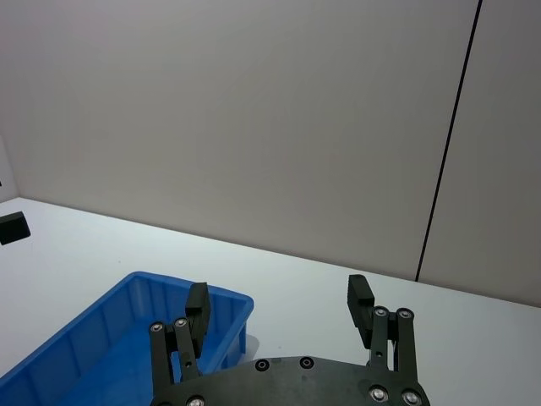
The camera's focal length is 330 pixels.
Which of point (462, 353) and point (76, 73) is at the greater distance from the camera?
The farther one is point (76, 73).

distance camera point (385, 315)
Roughly 14.3 cm.

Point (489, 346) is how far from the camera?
The depth is 43.7 cm.

